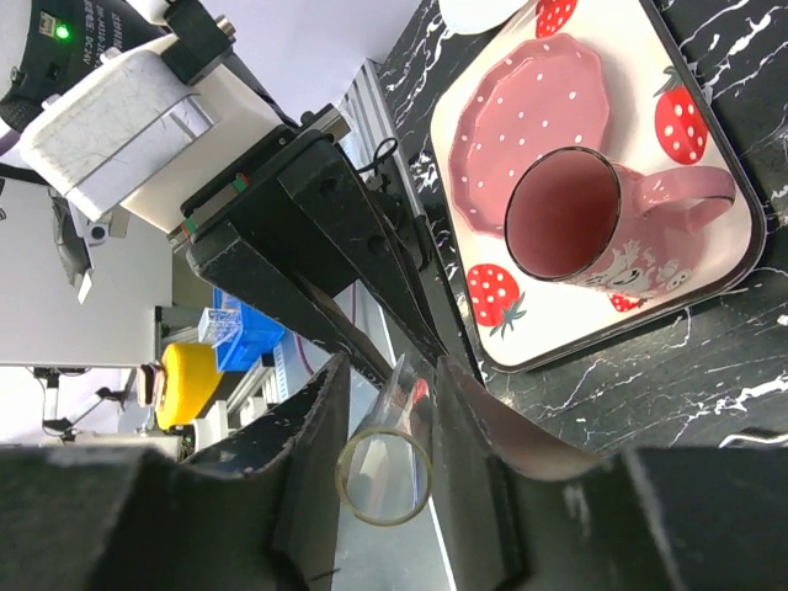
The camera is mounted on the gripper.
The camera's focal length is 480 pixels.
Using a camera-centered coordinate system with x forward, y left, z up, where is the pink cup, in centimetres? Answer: (33.8, -14.4, 7.1)
